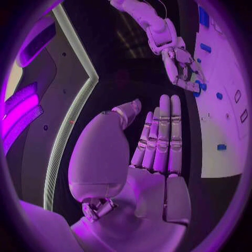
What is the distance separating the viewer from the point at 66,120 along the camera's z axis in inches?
35.84

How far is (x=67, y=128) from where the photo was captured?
2.981 feet

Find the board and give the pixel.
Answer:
(220, 126)

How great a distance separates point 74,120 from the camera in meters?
1.025

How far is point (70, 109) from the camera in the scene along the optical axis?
3.177ft

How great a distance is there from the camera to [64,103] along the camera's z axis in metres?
0.873
